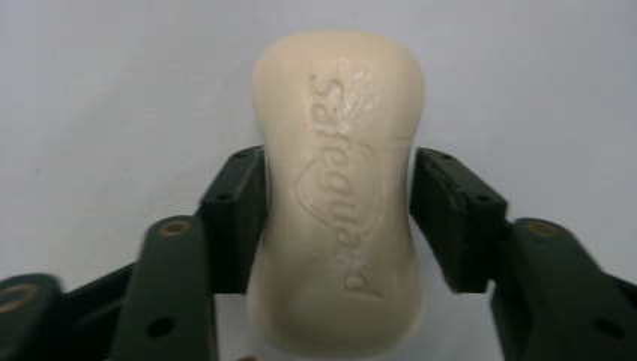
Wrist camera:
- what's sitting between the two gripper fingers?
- a cream bar of soap
- What distance separates pixel column 451, row 42 from the camera?
- Approximately 12.0cm.
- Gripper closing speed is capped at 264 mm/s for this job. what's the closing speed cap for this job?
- 264 mm/s
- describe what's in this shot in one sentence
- A cream Safeguard soap bar with a narrowed middle lies on a plain pale surface between the dark fingers of a gripper.
- How far from pixel column 286, row 166 is the cream soap bar @ column 341, row 203?
- Approximately 1.6cm.
- Find the depth of pixel column 190, row 98.
- Approximately 11.4cm.
- Taking 10cm as the threshold, is the cream soap bar @ column 341, row 203 beyond it from the camera?
- No.
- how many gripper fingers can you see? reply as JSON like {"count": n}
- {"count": 2}
